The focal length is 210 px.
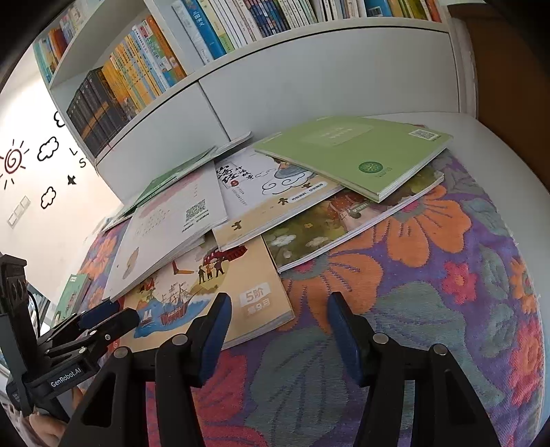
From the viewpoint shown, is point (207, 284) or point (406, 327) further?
point (207, 284)

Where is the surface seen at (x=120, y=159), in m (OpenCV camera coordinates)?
(-0.448, -0.241, 0.449)

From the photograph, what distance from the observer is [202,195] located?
225 millimetres

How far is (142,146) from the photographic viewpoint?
417 millimetres

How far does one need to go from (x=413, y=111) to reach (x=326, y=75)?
0.168 meters

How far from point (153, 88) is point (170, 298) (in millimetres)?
494

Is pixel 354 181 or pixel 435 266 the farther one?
pixel 354 181

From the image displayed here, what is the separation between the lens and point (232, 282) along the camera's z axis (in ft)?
0.463

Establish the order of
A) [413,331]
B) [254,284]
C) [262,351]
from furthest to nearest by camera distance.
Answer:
[254,284] > [262,351] > [413,331]

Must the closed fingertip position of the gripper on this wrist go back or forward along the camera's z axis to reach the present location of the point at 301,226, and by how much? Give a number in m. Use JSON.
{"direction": "forward", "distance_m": 0.029}

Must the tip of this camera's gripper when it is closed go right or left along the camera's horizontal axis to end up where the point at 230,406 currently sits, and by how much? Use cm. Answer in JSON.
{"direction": "left", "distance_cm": 2.8}

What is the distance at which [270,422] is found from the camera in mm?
81

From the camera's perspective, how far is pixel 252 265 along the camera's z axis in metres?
0.145

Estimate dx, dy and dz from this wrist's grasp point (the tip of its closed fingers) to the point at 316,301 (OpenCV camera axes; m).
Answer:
(0.022, -0.003, -0.008)

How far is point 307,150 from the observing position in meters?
0.221

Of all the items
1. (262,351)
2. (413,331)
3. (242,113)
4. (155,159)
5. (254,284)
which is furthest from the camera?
(155,159)

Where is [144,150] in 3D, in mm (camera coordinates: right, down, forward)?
(-337, -237, 427)

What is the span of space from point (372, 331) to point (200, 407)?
0.364 feet

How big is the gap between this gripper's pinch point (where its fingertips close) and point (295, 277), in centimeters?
1.9

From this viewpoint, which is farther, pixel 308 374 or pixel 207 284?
pixel 207 284

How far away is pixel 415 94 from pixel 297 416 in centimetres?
44.5

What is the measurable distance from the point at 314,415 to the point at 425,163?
0.656 ft

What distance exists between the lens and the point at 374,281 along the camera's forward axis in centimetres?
11.4

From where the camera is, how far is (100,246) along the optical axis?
357mm

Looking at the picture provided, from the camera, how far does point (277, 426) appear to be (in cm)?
7.9

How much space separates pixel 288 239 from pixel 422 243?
95 millimetres

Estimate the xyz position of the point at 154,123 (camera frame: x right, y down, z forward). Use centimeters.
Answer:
(-28.1, -27.5, 36.8)
